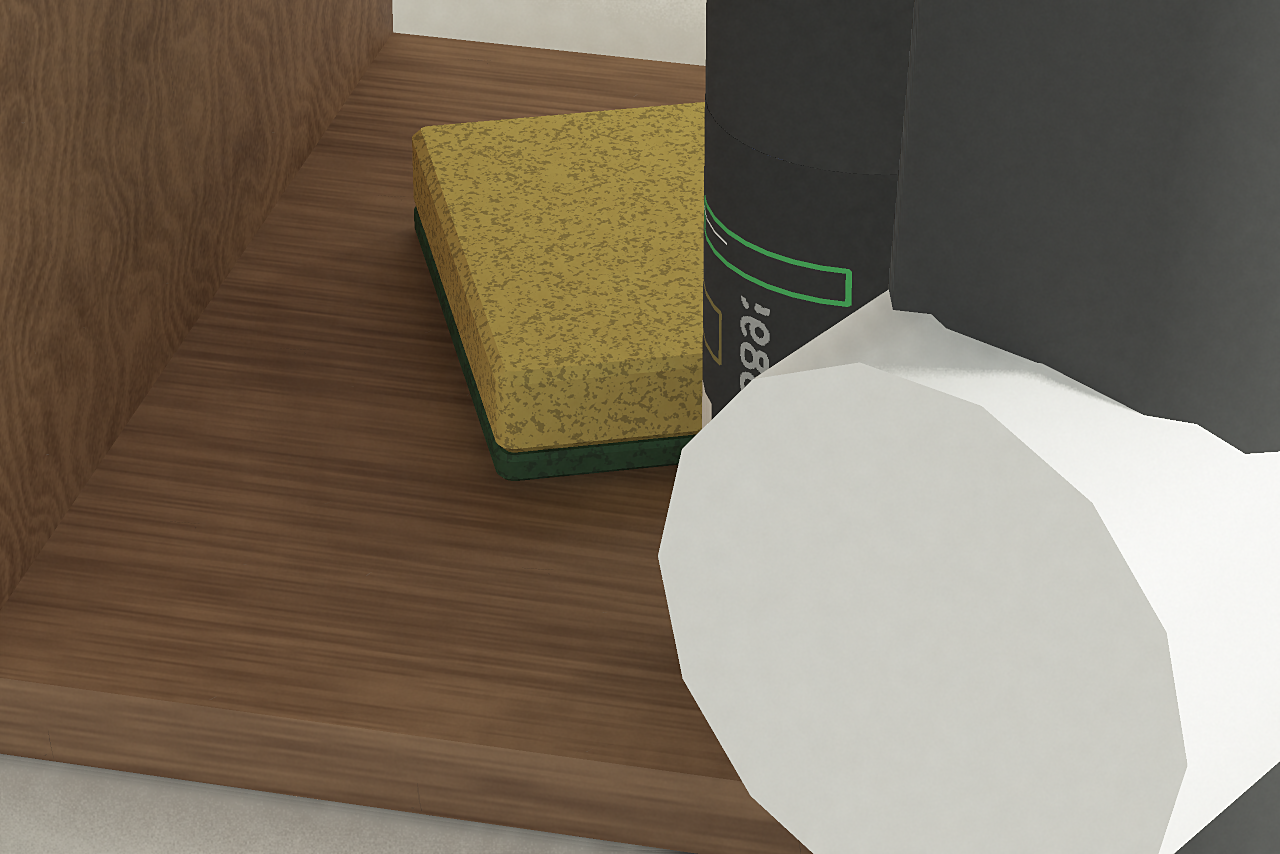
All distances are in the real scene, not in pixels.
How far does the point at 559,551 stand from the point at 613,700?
53 millimetres

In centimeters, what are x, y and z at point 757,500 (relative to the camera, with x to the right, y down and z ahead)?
(1.7, 1.1, 66.2)

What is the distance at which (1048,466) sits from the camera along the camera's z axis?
2.049 ft

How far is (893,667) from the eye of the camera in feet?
2.161

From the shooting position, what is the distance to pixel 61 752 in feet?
2.809

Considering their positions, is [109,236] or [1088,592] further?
[109,236]

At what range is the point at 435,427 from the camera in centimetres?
93.0

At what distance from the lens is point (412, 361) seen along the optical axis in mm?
954

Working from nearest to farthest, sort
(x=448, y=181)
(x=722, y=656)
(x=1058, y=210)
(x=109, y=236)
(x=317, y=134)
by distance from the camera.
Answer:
(x=1058, y=210)
(x=722, y=656)
(x=109, y=236)
(x=448, y=181)
(x=317, y=134)

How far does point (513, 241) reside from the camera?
0.947m

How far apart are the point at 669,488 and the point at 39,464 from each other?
12.4cm

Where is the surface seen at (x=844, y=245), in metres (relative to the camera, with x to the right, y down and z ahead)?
(0.035, -0.031, 0.783)

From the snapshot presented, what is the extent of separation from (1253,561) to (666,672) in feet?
0.754

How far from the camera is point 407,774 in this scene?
839mm

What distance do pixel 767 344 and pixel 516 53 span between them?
295 mm

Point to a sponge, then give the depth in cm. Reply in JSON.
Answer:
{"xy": [571, 281], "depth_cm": 93.3}

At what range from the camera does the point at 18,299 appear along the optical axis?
33.85 inches

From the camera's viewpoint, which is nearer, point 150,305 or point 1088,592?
point 1088,592
